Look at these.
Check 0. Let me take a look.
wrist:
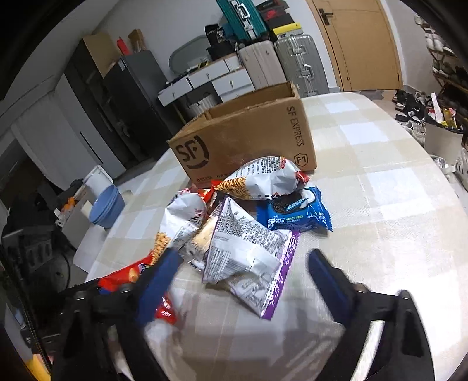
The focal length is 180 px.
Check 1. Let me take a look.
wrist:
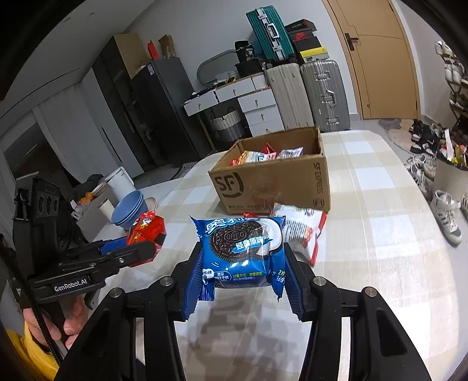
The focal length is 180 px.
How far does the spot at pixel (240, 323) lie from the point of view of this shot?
Approximately 190 millimetres
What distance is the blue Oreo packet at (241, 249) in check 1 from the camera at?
Approximately 105 millimetres
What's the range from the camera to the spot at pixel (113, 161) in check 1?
Approximately 2810 millimetres
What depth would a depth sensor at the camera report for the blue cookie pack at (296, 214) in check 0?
Approximately 165 millimetres
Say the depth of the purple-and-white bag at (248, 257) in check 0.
Approximately 137 millimetres
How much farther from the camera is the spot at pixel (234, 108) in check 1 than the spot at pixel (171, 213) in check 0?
1654 millimetres
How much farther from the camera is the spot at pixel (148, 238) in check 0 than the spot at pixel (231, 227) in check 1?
194 millimetres
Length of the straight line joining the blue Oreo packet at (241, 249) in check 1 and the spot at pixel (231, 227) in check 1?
Approximately 16 millimetres
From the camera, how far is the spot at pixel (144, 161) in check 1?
Approximately 2673 millimetres
